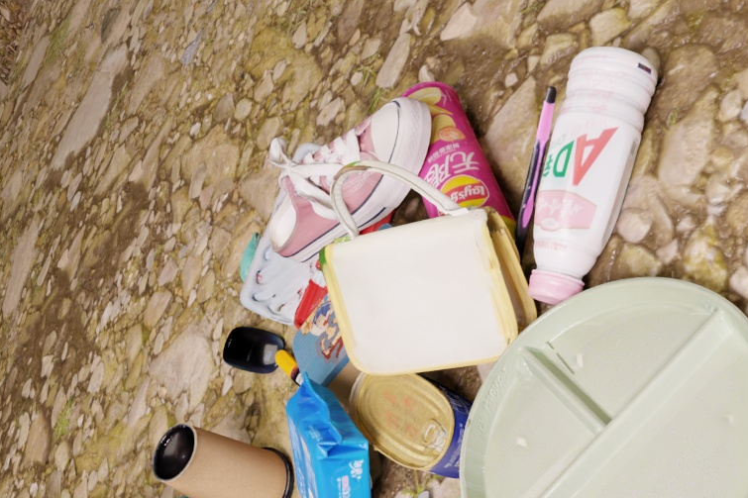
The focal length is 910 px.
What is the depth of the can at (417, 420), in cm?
78.0
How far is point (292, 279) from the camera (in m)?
0.96
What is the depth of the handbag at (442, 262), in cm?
74.0
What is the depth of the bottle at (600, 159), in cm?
70.5
